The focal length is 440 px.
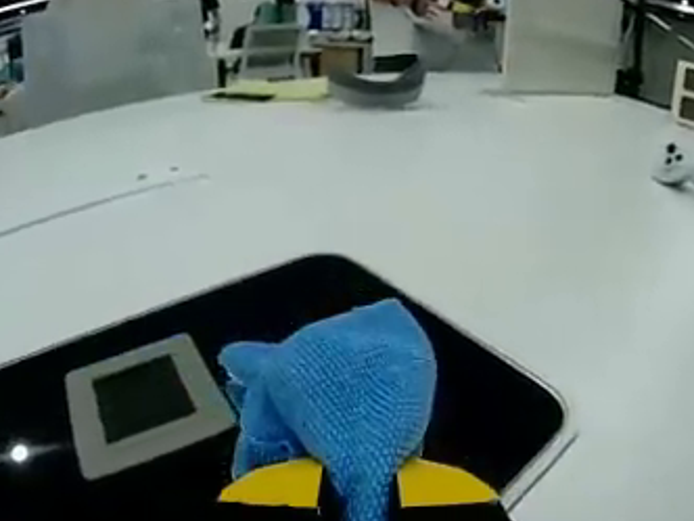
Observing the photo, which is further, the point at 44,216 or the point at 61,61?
the point at 61,61

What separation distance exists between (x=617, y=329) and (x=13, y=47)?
274.42 inches

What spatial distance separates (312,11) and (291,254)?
5.905 m

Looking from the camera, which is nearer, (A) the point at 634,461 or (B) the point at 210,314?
(A) the point at 634,461

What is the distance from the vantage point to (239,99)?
2.552 feet

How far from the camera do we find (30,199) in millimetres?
351

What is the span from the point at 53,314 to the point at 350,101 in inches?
22.95

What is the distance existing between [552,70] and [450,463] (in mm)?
1162

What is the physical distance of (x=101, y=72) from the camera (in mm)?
815

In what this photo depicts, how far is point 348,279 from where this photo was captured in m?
0.225

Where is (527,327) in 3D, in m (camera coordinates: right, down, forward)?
(0.087, 0.032, 0.199)

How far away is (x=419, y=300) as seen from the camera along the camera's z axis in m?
0.220

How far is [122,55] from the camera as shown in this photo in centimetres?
83.8

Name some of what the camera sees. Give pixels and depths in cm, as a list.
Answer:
- white table (529, 254): 26.3 cm
- yellow sheet (281, 88): 84.5 cm

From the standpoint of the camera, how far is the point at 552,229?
29.5 cm

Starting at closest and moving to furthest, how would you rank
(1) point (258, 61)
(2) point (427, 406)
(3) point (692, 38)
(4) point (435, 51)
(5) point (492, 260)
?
1. (2) point (427, 406)
2. (5) point (492, 260)
3. (4) point (435, 51)
4. (1) point (258, 61)
5. (3) point (692, 38)

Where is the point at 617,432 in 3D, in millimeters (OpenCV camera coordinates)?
(106, 66, 140)

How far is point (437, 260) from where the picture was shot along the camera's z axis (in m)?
0.254
